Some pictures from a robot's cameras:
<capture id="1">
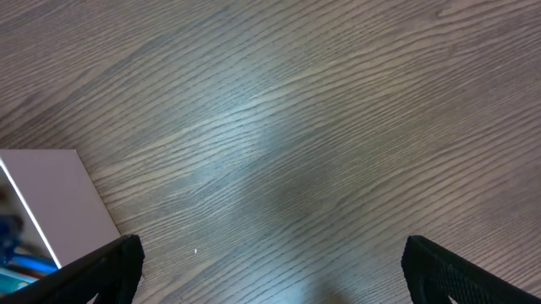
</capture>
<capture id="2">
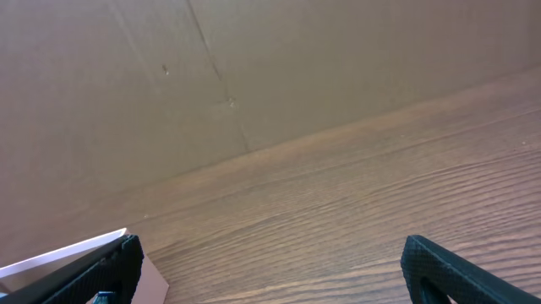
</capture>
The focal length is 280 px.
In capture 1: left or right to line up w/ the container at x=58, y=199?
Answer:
left
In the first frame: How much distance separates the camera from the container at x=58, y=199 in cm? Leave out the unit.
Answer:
27.2
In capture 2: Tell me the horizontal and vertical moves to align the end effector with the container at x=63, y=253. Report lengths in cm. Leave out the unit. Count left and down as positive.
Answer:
[24.7, 17.6]
